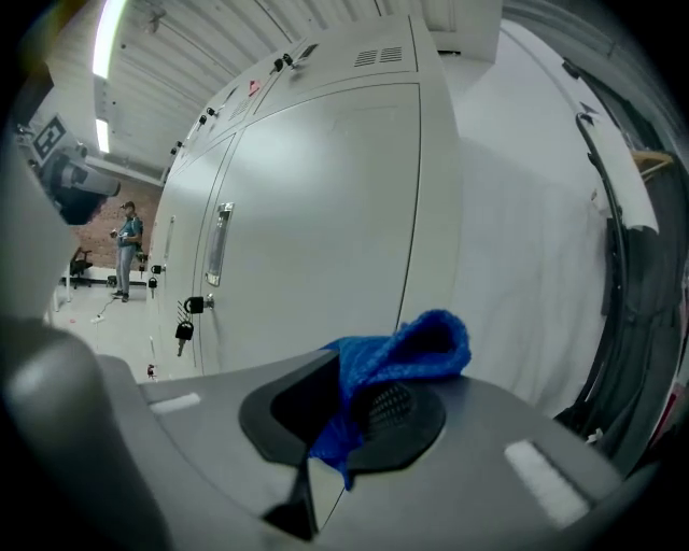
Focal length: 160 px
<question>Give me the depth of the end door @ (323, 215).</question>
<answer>about 126 mm</answer>
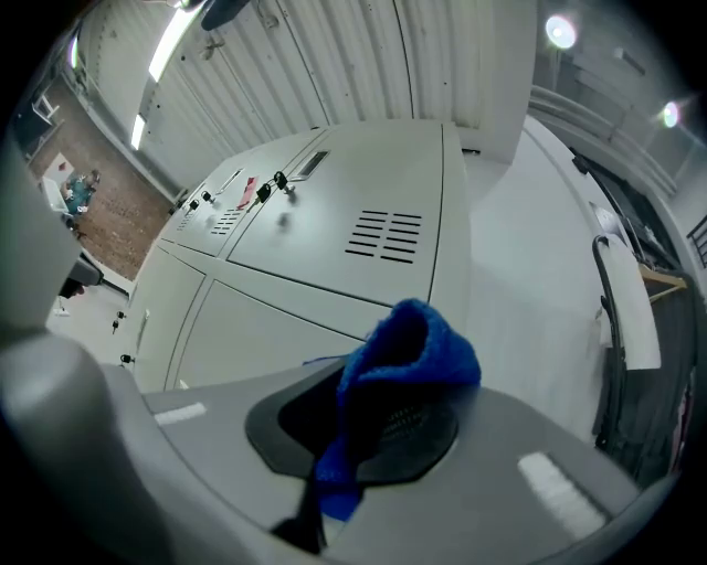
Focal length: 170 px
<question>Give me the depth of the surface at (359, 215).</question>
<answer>about 180 mm</answer>
